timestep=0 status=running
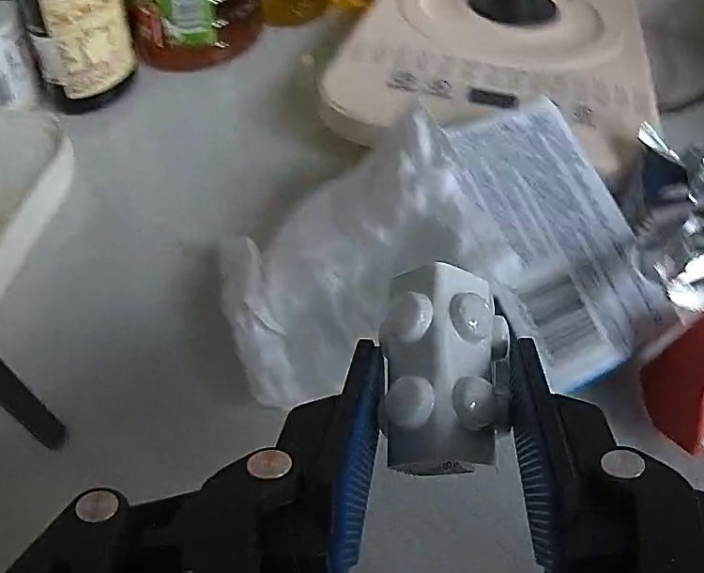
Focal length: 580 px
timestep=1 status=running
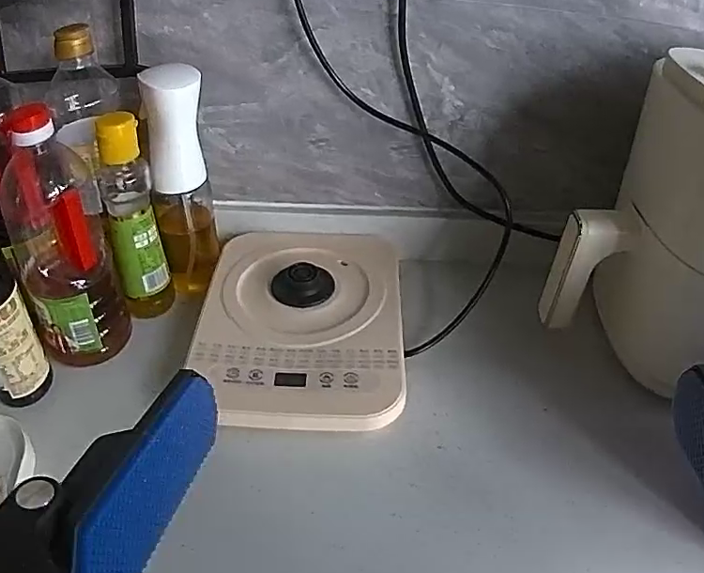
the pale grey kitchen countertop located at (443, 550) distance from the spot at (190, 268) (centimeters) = 33.6
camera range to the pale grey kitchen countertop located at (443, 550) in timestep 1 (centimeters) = 34.6
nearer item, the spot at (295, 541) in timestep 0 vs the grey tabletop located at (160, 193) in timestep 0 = spot at (295, 541) in timestep 0
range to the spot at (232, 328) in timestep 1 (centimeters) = 47.2
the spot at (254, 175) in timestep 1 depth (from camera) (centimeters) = 55.5
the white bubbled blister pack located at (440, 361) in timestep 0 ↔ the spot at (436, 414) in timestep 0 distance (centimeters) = 1.0
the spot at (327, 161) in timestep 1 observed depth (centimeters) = 54.3
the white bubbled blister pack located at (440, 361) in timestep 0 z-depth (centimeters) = 10.7
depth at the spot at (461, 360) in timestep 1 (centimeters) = 48.2
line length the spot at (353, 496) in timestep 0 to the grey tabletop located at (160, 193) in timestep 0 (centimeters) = 21.7
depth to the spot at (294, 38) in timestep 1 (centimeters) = 46.8
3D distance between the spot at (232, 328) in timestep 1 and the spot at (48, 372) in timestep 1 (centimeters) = 17.0
